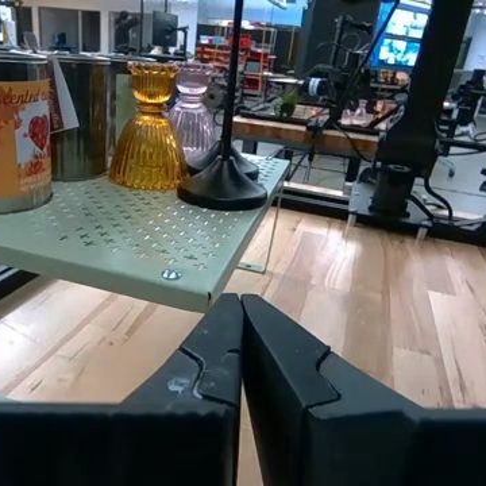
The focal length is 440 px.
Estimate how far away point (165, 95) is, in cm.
33.9
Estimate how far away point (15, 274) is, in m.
0.44
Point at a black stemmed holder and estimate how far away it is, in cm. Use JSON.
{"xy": [219, 189], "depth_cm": 30.8}
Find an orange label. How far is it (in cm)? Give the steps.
Position in the image: (10, 103)
Endpoints: (10, 83), (13, 196)
Size in the image = sqrt((13 - 10)^2 + (196 - 83)^2) = 113 px
True size: about 6.5 cm
Depth = focal length * true size / size in the image = 440 * 6.5 / 113 = 25.3 cm
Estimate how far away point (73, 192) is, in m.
0.31
